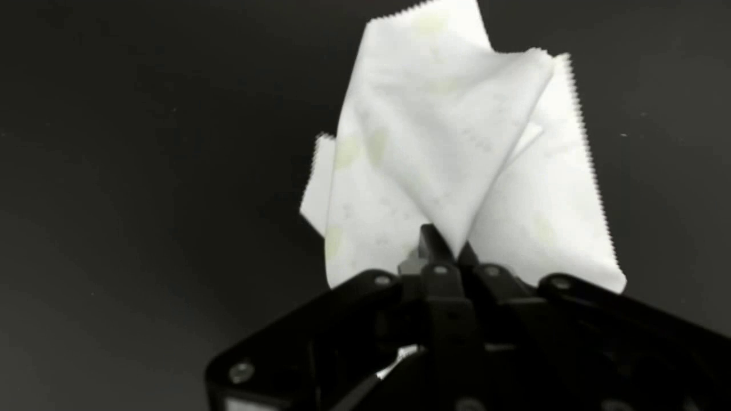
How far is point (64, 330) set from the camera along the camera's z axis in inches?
11.76

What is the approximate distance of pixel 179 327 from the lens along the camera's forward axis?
0.289 meters

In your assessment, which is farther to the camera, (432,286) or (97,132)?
(97,132)

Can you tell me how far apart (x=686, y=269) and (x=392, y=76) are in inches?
7.88

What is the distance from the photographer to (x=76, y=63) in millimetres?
233

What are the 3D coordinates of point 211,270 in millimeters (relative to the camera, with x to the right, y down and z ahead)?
(-101, 40, 271)

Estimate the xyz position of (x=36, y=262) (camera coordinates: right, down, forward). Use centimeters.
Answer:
(-22.2, 3.7, 28.1)

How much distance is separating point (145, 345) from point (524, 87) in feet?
0.963

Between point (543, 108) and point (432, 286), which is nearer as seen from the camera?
point (432, 286)

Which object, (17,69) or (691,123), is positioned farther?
(17,69)

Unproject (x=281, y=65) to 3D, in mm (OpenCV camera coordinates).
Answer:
(-46, -76, 223)

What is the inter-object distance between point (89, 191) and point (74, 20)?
0.098 metres

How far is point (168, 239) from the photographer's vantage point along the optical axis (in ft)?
0.873

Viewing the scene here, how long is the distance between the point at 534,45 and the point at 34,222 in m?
0.318

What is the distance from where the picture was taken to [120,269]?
27.7 centimetres

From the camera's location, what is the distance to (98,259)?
0.276 metres

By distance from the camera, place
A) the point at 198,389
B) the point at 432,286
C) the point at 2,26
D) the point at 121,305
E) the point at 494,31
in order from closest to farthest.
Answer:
1. the point at 198,389
2. the point at 432,286
3. the point at 494,31
4. the point at 2,26
5. the point at 121,305

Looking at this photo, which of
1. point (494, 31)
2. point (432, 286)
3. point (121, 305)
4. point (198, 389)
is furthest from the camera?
point (121, 305)

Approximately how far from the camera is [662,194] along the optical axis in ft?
0.745

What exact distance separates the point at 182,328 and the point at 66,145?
13.7 cm

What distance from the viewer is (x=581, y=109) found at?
0.709 feet

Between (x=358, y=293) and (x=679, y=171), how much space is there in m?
0.204

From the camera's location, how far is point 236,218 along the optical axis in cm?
25.7
